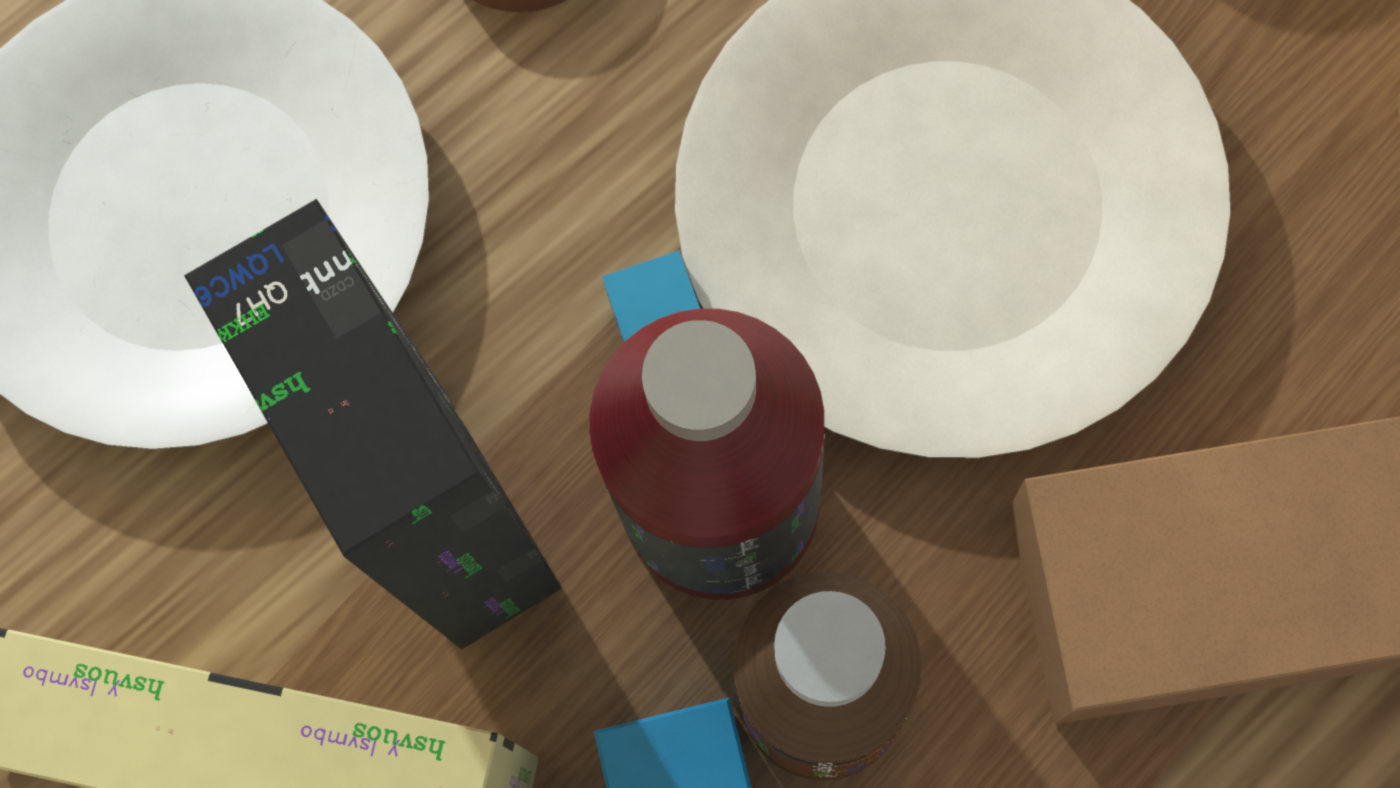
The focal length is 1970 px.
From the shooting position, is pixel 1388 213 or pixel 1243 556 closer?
pixel 1243 556

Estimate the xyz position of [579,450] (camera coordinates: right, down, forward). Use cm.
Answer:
(-4.2, 2.0, 69.0)

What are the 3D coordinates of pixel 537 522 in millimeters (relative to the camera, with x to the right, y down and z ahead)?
(-56, 45, 684)

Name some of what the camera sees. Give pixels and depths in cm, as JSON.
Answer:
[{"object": "box", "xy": [370, 428], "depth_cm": 50.3}]

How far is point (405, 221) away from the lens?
697 mm

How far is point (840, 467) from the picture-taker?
68.4 centimetres

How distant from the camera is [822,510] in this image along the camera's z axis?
0.68m

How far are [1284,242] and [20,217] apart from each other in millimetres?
454

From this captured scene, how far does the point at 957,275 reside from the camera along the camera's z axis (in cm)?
69.5

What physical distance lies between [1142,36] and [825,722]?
291 millimetres

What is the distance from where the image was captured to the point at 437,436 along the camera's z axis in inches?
19.75

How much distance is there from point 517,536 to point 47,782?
0.21 m

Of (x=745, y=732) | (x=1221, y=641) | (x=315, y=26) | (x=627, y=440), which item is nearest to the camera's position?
(x=627, y=440)

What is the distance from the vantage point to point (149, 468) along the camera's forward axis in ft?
2.29

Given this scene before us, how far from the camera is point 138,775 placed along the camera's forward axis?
57.2cm

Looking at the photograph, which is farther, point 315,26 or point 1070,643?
point 315,26

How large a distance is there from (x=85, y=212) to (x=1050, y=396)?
35.3 centimetres

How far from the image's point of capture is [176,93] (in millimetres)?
729
